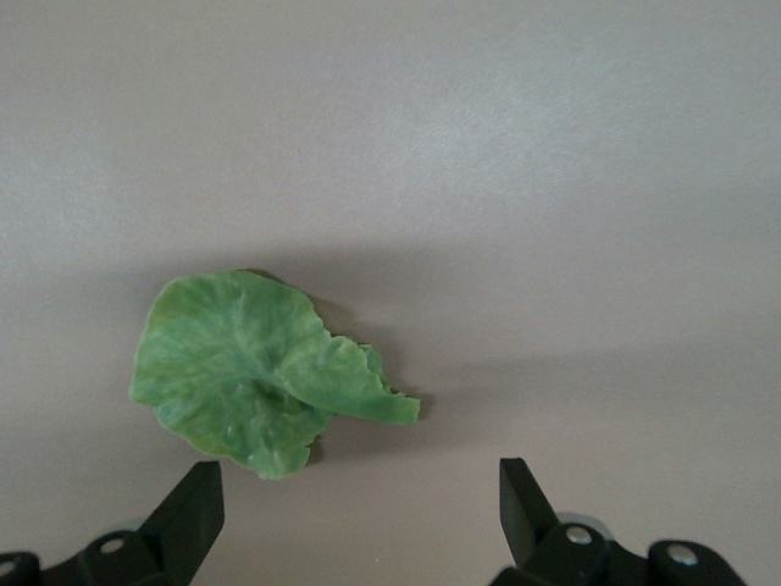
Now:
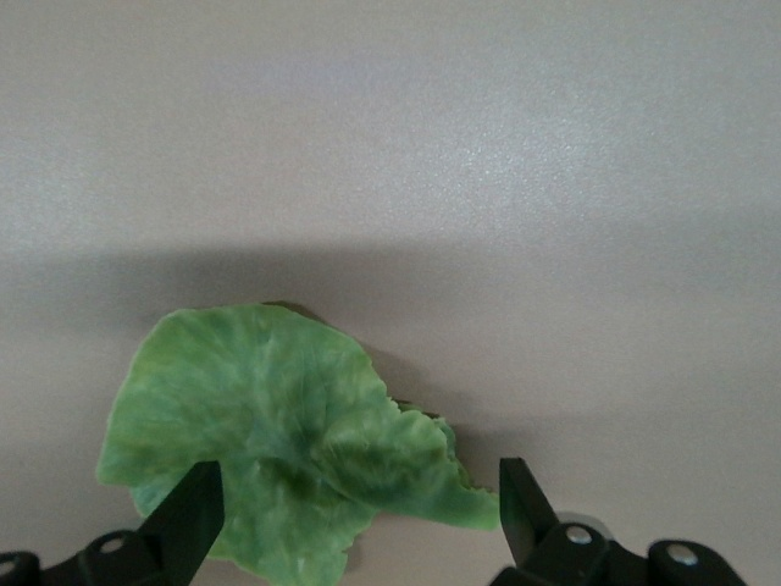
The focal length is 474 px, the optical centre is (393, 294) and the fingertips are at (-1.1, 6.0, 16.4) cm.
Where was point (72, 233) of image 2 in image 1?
[97, 227]
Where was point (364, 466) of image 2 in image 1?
[312, 380]
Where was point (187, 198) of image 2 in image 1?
[191, 190]
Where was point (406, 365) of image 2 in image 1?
[342, 309]
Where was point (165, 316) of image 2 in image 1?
[168, 283]
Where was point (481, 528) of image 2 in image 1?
[403, 422]
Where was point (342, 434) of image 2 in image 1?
[294, 357]
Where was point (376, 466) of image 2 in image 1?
[320, 379]
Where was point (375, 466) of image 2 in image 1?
[319, 379]
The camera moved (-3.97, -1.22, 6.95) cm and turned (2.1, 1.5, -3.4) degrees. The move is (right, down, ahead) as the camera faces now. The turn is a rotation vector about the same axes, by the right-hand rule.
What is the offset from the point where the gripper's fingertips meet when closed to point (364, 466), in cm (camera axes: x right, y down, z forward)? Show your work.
Same point in image 1: (312, 380)
Lens distortion: small
Without the rotation = (312, 380) rotated by (-2.1, -1.5, 3.4) degrees = (293, 393)
Shift in y = 393 - 466 = -73 px
Pixels from centre = 393 - 294 = 99 px
Depth = (focal length · move down - pixels from centre · move ahead) / shift = (474 · (-1.22) - 99 · 6.95) / (-73) = (-578.28 - 688.05) / (-73) = -1266.33 / (-73) = 17.3 cm
Right of the camera = (x - centre x) · depth / focal length = (364 - 393) · 17.3 / 474 = -1.1 cm
Down from the camera = (y - centre y) · depth / focal length = (466 - 294) · 17.3 / 474 = 6.3 cm
Offset = (right, down, depth) - fingertips = (-1.1, 6.3, 17.3) - (-1.1, 6.0, 16.4) = (0.0, 0.3, 0.9) cm
Between the fingers? maybe
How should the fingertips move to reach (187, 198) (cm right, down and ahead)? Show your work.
Same point in image 1: (191, 190)
Lens distortion: small
Without the rotation = (191, 190) rotated by (-2.1, -1.5, 3.4) degrees = (184, 195)
Shift in x = 184 - 187 = -3 px, too small to triangulate
Estimated depth ≈ 16.6 cm
Right of the camera = (x - centre x) · depth / focal length = (187 - 393) · 16.6 / 474 = -7.2 cm
Down from the camera = (y - centre y) · depth / focal length = (198 - 294) · 16.6 / 474 = -3.4 cm
Offset = (right, down, depth) - fingertips = (-7.2, -3.4, 16.6) - (-1.1, 6.0, 16.4) = (-6.1, -9.4, 0.2) cm
Between the fingers? no
